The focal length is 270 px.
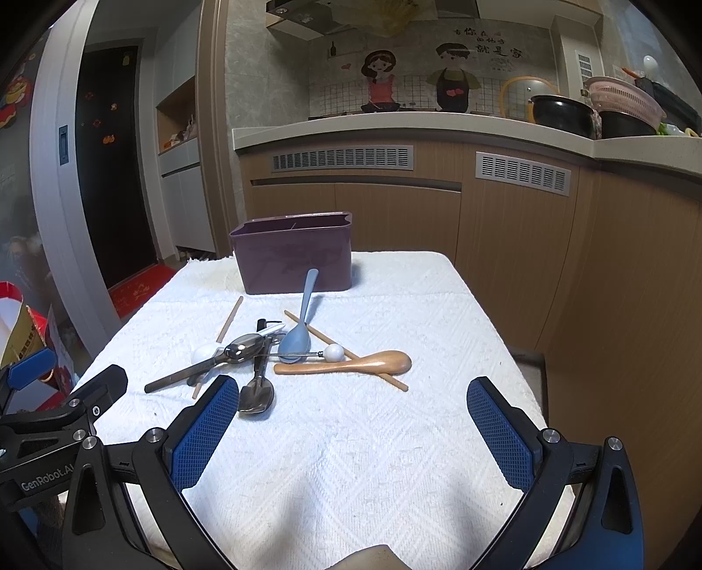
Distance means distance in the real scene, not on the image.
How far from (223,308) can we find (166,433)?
362 mm

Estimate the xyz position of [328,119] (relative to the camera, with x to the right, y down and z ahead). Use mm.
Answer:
(-80, -599, 765)

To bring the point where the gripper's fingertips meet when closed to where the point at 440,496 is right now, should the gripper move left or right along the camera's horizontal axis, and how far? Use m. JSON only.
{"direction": "right", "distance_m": 0.065}

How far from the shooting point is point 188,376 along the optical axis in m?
0.26

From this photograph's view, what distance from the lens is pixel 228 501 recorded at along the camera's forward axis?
5.88 inches

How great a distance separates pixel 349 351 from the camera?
30.1 centimetres

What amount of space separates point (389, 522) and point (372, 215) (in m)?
0.88

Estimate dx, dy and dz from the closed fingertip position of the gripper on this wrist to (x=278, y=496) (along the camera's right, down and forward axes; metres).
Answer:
(-0.057, 0.115, 0.029)

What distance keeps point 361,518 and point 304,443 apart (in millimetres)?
82

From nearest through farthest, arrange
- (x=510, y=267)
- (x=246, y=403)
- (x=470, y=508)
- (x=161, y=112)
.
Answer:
(x=470, y=508)
(x=246, y=403)
(x=510, y=267)
(x=161, y=112)

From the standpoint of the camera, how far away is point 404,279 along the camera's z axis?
448 mm

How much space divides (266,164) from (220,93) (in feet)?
1.42

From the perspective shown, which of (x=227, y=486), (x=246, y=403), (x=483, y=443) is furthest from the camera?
(x=246, y=403)

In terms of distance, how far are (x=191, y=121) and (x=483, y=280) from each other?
2352 millimetres

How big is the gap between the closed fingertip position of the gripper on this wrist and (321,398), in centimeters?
13.7

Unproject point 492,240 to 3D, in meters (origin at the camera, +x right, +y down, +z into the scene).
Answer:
(0.431, -0.174, 0.740)

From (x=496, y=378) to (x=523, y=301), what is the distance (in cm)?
66.7

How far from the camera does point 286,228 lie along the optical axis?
44.6 centimetres

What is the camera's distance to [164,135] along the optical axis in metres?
1.57

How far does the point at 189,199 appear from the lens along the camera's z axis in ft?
5.36

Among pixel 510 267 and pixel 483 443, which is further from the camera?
pixel 510 267

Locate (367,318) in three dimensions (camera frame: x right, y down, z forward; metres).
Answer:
(0.020, 0.027, 0.361)

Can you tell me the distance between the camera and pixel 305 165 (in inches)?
36.37

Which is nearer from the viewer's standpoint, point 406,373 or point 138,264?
point 406,373

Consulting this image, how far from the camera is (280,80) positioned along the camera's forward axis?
1066 millimetres

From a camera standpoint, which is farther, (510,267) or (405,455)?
(510,267)

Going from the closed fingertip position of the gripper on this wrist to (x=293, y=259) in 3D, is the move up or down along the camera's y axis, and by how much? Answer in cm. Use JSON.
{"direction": "up", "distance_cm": 9.3}
